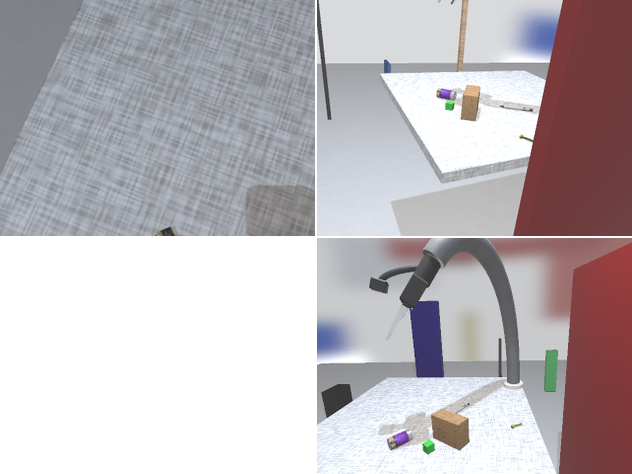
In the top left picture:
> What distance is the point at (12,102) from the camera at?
About 55.5 in.
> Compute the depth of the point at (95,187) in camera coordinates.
About 15.9 in.
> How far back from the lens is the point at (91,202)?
About 15.8 in.
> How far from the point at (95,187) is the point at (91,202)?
About 0.5 in.
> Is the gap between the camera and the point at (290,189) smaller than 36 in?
Yes.
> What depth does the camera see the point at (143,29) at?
About 17.7 in.
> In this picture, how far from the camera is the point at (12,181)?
About 15.9 in.
